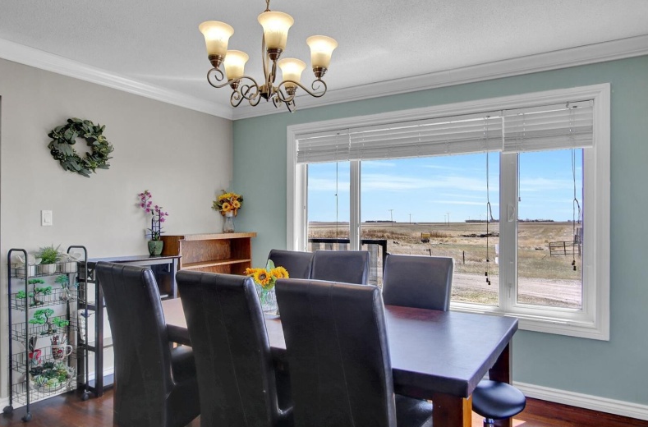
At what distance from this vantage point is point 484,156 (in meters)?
3.26

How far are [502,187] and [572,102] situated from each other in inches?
29.1

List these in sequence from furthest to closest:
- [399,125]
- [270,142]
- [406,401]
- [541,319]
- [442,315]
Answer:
[270,142], [399,125], [541,319], [442,315], [406,401]

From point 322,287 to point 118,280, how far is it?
114cm

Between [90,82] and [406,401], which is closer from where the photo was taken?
[406,401]

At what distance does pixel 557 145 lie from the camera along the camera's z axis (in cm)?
287

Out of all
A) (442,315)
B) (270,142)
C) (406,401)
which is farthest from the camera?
(270,142)

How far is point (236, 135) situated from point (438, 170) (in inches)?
86.7

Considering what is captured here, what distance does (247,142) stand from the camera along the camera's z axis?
4.42 meters

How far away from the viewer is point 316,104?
3.93 meters

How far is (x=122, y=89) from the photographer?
348cm

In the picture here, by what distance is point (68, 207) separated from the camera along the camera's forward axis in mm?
3097

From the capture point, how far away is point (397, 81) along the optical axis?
3.44 m

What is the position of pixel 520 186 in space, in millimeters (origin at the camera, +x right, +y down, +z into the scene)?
(1477, -200, 3105)

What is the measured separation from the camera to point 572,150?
293cm

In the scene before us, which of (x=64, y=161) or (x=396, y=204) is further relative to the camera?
(x=396, y=204)

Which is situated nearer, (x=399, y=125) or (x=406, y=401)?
(x=406, y=401)

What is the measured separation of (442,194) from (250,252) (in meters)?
2.02

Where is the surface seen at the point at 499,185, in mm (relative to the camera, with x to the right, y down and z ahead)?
(1353, -217, 3180)

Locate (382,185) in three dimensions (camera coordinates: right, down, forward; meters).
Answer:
(0.53, -0.25, 3.75)

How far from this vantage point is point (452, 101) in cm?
327

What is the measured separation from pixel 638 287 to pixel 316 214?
260 centimetres

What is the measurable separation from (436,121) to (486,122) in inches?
15.6
